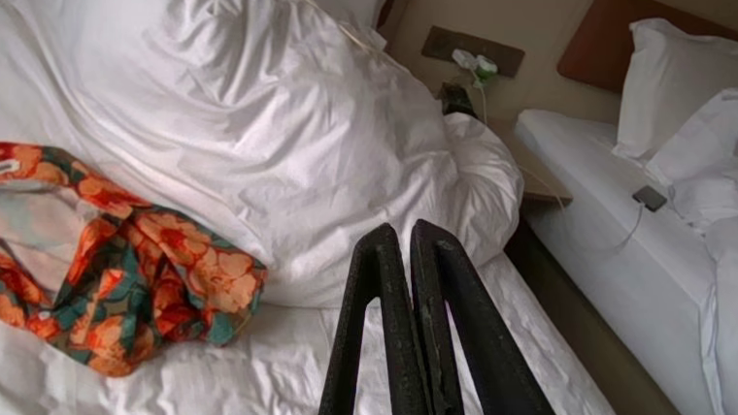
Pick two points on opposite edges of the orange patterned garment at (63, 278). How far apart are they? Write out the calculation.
Real size ≈ 20.8 cm
Endpoints: (34, 334), (115, 183)
Size in the image = √((115 - 34)² + (334 - 183)²) = 171 px
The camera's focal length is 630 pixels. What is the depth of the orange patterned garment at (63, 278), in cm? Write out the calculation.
Depth = focal length × real size / size in the image = 630 × 20.8 / 171 = 76.6 cm
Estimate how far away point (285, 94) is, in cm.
83.3
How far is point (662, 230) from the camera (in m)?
1.587
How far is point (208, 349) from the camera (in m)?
0.810
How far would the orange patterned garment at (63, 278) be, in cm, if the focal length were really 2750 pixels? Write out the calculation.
Depth = focal length × real size / size in the image = 2750 × 20.8 / 171 = 334.5 cm
